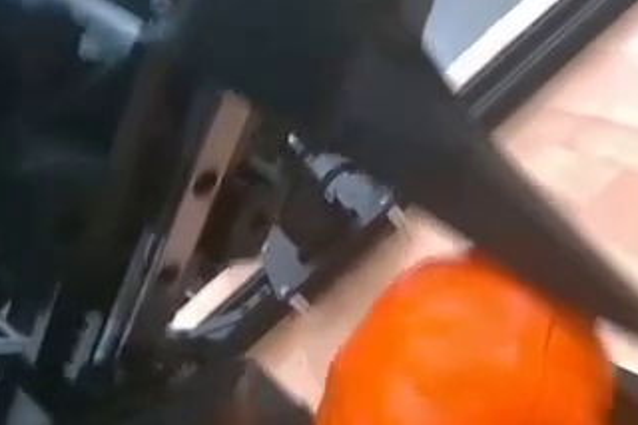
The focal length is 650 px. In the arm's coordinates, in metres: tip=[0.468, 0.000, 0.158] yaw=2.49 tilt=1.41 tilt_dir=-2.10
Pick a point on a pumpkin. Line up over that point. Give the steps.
Pumpkin: at (463, 420)
Going straight down, the gripper lands at: (433, 392)
Offset right in the picture ≈ 0.007 m
Offset up in the picture ≈ -0.015 m
Picture right, in the arm's axes = (cos(yaw), sin(yaw)) = (cos(2.49), sin(2.49)) = (-0.795, 0.606)
Picture up, in the arm's axes = (-sin(yaw), cos(yaw)) = (-0.606, -0.795)
Move = offset right · picture right + offset up · picture up = 0.007 · (-0.795, 0.606) + (-0.015) · (-0.606, -0.795) = (0.004, 0.016) m
Target = tip + move = (0.468, 0.000) + (0.004, 0.016) = (0.472, 0.016) m
Length of the move = √(0.004² + 0.016²) = 0.016 m
Already lined up (within 0.02 m)? 0.016 < 0.02, so yes
